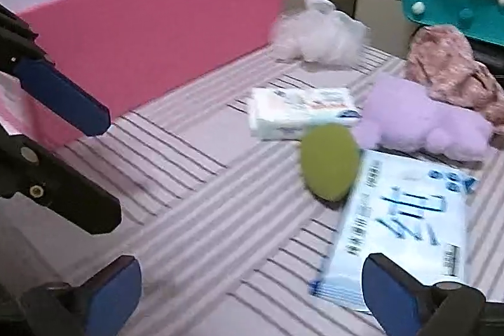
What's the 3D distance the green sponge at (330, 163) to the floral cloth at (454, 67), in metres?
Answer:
0.127 m
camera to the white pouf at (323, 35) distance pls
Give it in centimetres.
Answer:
41.2 cm
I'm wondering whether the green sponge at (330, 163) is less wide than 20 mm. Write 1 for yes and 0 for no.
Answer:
0
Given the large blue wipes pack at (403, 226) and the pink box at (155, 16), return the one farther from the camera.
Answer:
the pink box
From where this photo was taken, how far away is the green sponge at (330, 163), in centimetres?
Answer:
28.1 cm
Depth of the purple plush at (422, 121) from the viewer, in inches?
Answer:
12.5 in
